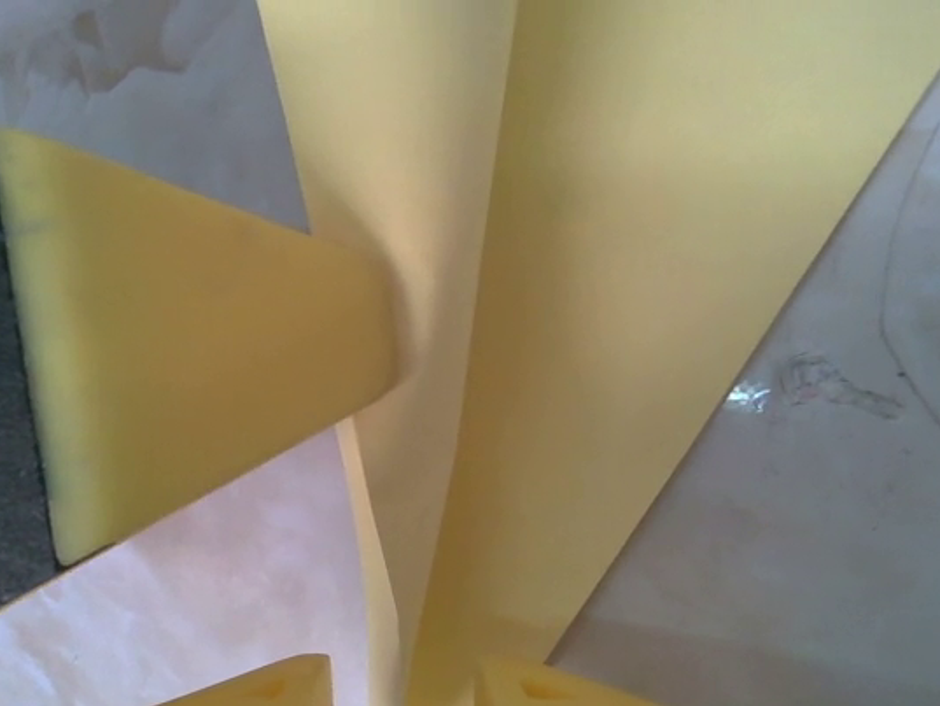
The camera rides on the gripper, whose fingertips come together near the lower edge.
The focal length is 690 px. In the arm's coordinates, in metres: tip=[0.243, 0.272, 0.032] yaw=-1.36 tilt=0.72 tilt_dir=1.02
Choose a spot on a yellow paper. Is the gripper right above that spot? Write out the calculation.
Yellow paper: at (690, 142)
Spot straight below the gripper: (477, 644)
Gap right in the picture: about 0.033 m
Gap up in the picture: about 0.074 m
Picture right, in the arm's axes = (cos(yaw), sin(yaw)) = (cos(-1.36), sin(-1.36)) = (0.209, -0.978)
Picture up, in the arm's axes = (-sin(yaw), cos(yaw)) = (0.978, 0.209)
Move = gap right * picture right + gap up * picture up = 0.033 * (0.209, -0.978) + 0.074 * (0.978, 0.209) = (0.079, -0.017) m
Goal = tip + move = (0.243, 0.272) + (0.079, -0.017) = (0.322, 0.255) m
Length of the move = sqrt(0.079^2 + (-0.017)^2) = 0.081 m
Lined up (within 0.02 m)? 0.081 >= 0.02, so no
